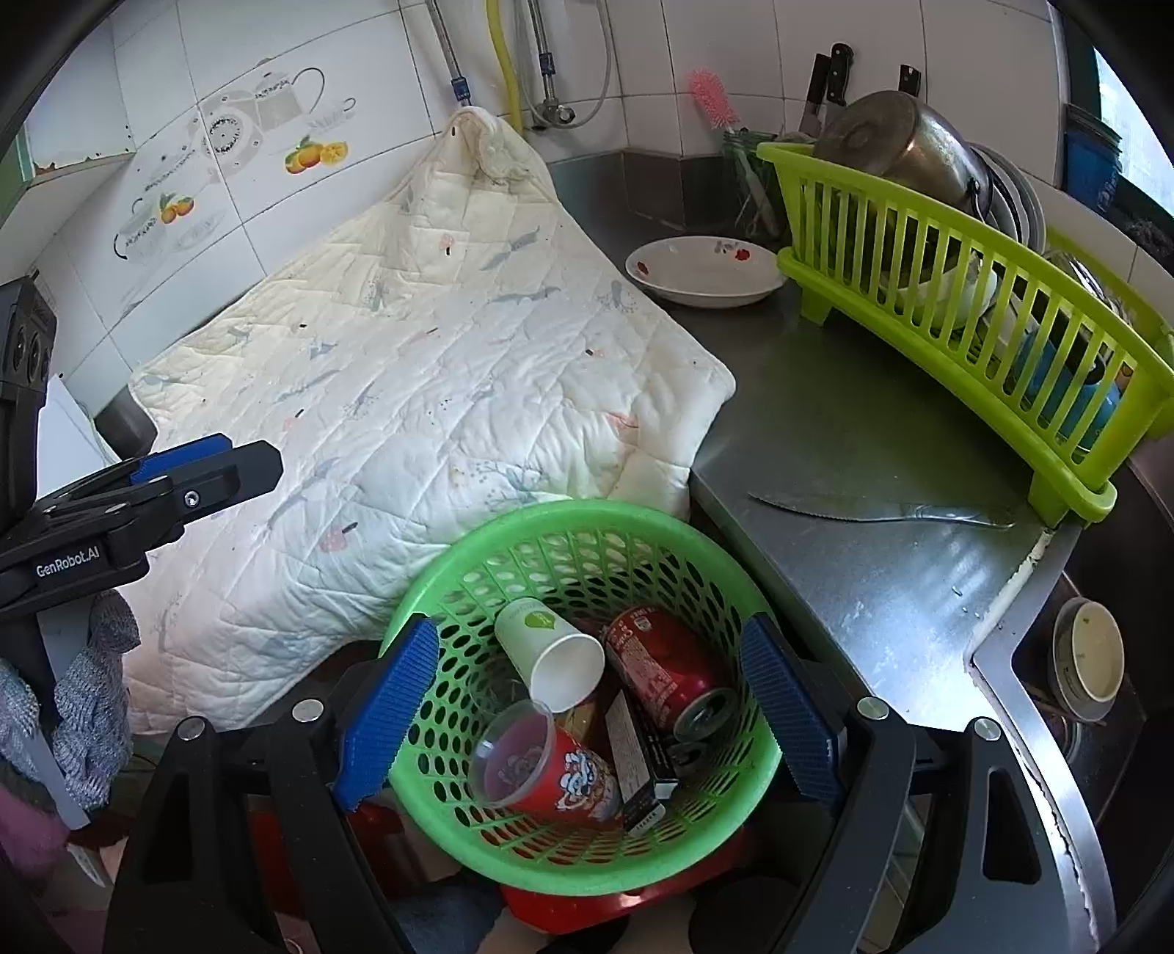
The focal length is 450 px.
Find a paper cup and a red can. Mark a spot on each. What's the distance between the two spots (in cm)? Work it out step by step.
Paper cup: pixel (560, 660), depth ~ 32.2 cm
Red can: pixel (679, 680), depth ~ 28.9 cm
Offset across the image ~ 8.3 cm
Depth offset = 32.2 - 28.9 = 3.3 cm
Distance = sqrt(offset across the image**2 + depth offset**2) = sqrt(8.3**2 + 3.3**2) = 8.9 cm
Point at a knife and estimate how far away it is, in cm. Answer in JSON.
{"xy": [850, 508], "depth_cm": 26.3}
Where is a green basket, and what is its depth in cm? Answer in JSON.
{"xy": [588, 558], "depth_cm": 37.2}
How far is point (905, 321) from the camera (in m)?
0.282
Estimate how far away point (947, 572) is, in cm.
22.0
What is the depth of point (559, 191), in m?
0.633
